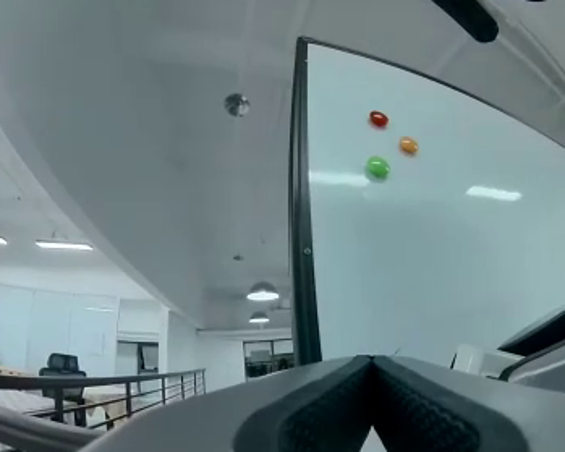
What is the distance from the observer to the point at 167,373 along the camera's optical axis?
11.788ft

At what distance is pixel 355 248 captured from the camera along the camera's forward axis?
22.0 centimetres

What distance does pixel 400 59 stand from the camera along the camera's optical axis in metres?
1.933

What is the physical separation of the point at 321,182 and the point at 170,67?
262.3cm

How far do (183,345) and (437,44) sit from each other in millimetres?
5769

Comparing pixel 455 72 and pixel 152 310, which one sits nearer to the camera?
pixel 455 72

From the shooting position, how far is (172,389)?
365.9 centimetres

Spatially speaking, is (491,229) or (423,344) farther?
(491,229)

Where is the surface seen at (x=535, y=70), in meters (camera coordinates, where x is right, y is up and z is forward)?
(2.436, 1.773, 1.409)

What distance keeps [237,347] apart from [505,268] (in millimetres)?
5150

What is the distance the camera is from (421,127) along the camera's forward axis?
336mm

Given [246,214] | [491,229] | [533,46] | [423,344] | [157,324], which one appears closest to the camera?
[423,344]

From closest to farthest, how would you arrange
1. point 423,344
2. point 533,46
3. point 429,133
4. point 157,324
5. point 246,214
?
point 423,344 → point 429,133 → point 533,46 → point 246,214 → point 157,324

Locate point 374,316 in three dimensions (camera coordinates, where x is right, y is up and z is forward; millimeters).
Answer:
(75, -78, 189)

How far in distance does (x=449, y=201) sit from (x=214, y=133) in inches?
111.38

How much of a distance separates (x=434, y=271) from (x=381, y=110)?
26.2cm

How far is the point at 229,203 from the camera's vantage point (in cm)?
334.2

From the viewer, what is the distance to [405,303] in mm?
195

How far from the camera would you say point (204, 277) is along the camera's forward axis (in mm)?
4138

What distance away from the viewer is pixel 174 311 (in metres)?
4.261

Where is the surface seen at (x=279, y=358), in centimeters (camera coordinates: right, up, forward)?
(-19.4, -271.8, 479.0)

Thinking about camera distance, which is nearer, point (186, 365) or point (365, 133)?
point (365, 133)

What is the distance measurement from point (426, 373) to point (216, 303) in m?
4.839
